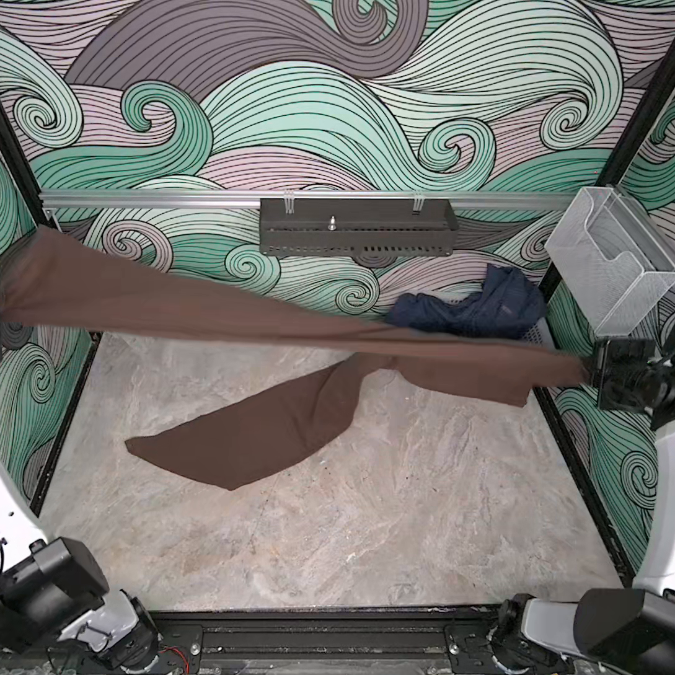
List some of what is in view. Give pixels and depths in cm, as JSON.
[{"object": "black base rail", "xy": [185, 633], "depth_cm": 75.7}]
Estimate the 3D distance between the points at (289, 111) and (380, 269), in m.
0.45
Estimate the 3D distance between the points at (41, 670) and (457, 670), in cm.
67.2
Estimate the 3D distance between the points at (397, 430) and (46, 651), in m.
0.80
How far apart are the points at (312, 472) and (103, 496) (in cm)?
43.8
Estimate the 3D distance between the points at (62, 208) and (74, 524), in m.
0.68
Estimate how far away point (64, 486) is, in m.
0.95
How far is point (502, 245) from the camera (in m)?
1.11
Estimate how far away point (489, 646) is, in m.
0.75
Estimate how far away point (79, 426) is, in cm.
104.6
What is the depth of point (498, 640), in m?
0.69
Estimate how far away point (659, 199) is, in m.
0.84
